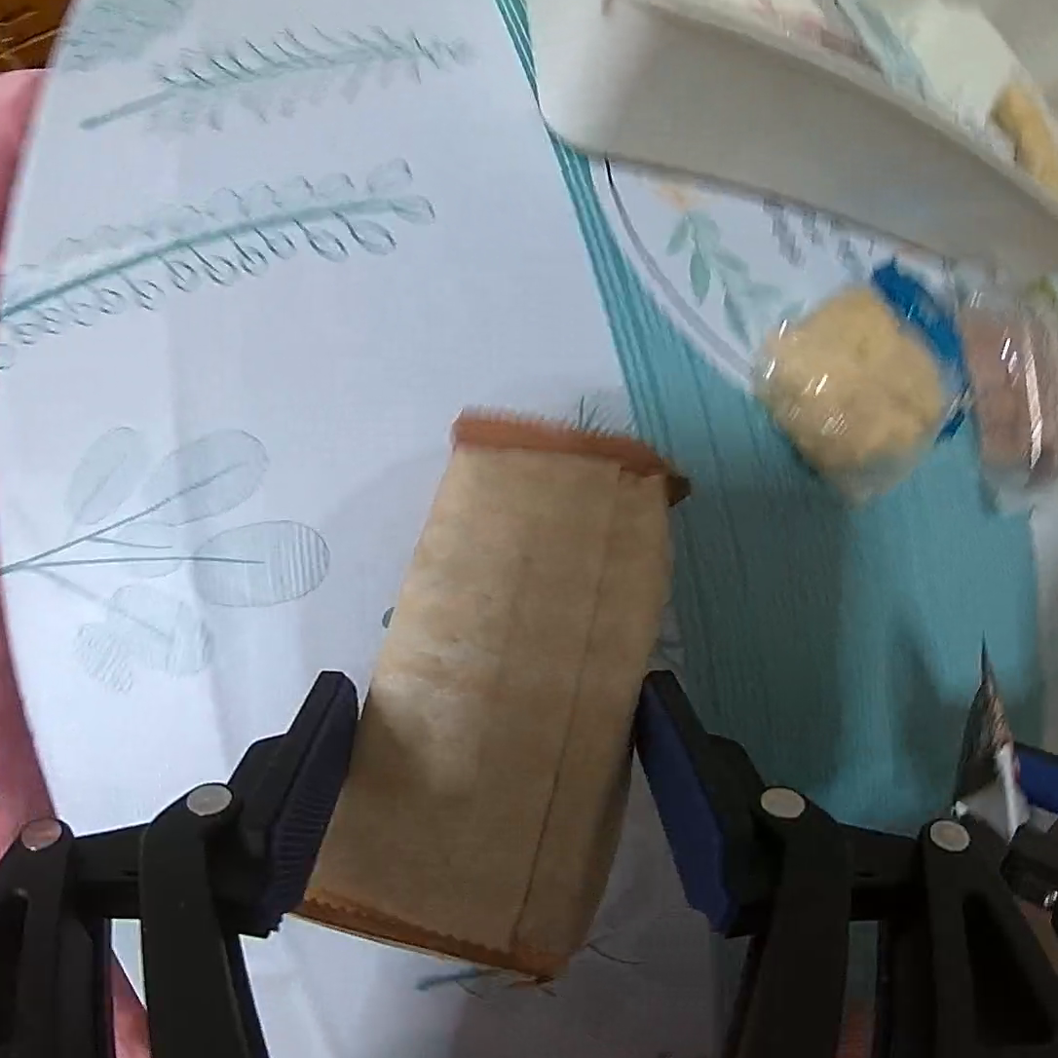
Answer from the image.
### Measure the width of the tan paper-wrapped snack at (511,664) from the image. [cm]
5.1 cm

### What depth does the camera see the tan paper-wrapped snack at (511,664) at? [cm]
11.2 cm

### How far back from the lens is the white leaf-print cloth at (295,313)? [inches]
6.3 in

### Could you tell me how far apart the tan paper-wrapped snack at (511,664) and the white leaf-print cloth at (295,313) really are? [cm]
11.9 cm

